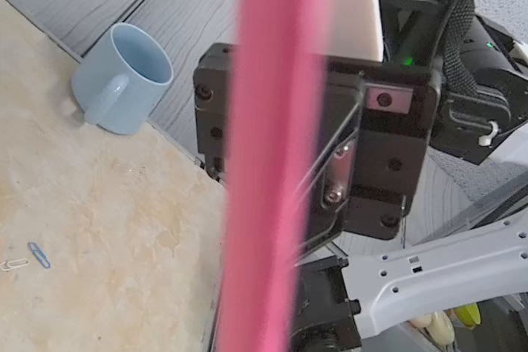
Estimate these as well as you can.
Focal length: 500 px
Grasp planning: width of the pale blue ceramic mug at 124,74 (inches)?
3.8 in
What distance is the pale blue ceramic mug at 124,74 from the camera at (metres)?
0.550 m
